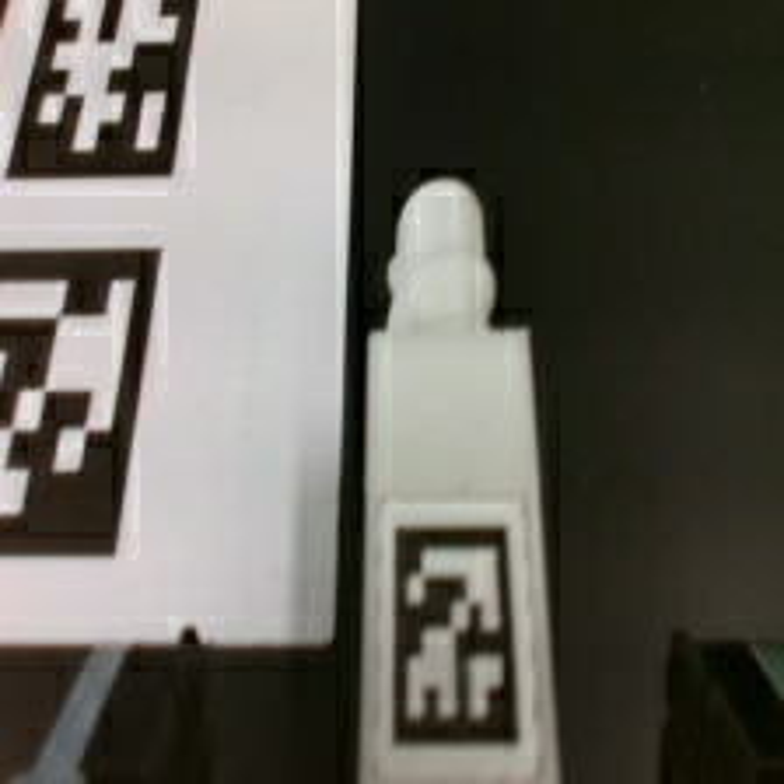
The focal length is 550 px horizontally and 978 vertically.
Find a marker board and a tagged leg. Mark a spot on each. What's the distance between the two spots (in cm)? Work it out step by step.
Marker board: pixel (176, 351), depth ≈ 13.8 cm
Tagged leg: pixel (446, 491), depth ≈ 9.6 cm
Gap in the image plane ≈ 6.5 cm
Depth gap = 13.8 - 9.6 = 4.2 cm
Distance = √(gap in the image plane² + depth gap²) = √(6.5² + 4.2²) = 7.7 cm
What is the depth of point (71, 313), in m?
0.14
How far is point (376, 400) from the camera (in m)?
0.10
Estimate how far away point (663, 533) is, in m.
0.12
